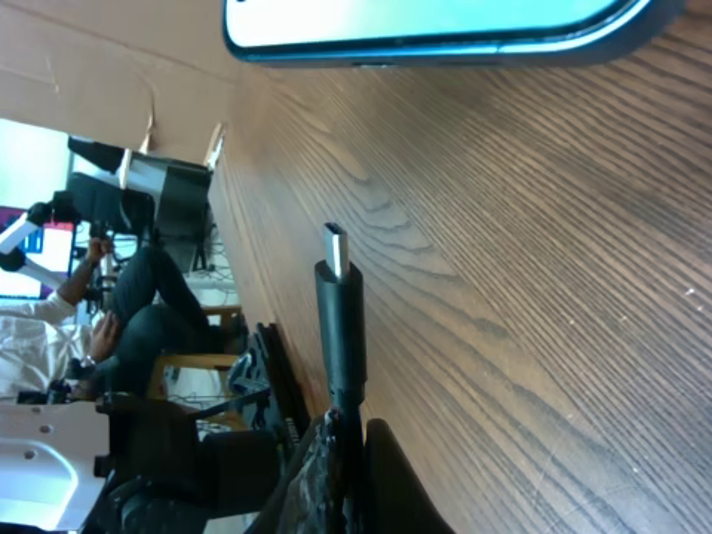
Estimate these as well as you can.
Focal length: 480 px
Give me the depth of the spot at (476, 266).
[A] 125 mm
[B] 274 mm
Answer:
[B]
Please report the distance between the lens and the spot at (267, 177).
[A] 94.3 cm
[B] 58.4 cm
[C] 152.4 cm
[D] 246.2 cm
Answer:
[B]
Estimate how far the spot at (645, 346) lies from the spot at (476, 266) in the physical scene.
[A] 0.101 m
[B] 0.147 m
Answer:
[A]
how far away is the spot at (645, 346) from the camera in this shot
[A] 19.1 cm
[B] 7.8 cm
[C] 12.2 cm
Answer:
[A]
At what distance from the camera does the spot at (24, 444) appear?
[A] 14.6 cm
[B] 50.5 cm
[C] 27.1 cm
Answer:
[C]
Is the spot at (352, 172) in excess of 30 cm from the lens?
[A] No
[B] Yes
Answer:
[B]
